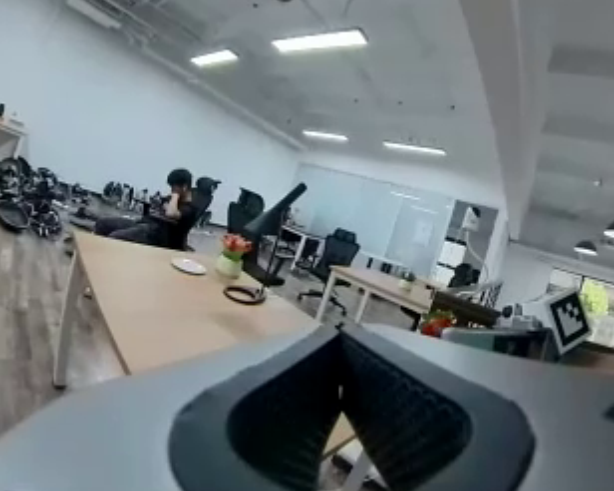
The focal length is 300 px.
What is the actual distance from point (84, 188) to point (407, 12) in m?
5.853

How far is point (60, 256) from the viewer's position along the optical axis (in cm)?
237.7

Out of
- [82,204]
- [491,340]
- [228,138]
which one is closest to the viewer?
[491,340]

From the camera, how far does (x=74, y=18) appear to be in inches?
135.57

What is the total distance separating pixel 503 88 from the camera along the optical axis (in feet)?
4.189

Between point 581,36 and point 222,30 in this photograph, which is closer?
point 581,36

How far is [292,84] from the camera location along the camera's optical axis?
589.7 cm

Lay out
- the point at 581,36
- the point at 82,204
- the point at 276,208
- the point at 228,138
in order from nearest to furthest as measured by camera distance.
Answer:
the point at 276,208 → the point at 581,36 → the point at 82,204 → the point at 228,138

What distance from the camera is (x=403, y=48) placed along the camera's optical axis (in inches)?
134.07

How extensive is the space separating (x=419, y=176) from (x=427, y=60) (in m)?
2.580

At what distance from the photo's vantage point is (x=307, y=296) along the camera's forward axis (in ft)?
13.637

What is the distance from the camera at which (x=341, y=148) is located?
6453 millimetres

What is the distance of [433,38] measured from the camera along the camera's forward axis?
295.4cm

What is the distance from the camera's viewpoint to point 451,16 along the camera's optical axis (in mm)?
2445

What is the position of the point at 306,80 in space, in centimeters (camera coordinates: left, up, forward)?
(5.9, 332.9, 551.4)

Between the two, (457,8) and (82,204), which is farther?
(82,204)

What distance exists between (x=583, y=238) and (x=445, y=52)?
5032 mm

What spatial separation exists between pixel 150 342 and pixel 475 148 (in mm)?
6118

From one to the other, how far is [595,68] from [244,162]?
687.9 cm

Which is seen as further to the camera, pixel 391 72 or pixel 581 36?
pixel 391 72

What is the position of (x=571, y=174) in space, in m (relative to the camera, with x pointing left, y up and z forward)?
(-4.804, 1.052, 4.235)

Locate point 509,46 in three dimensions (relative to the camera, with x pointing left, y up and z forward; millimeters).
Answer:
(-891, 829, 954)

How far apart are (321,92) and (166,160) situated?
3567mm
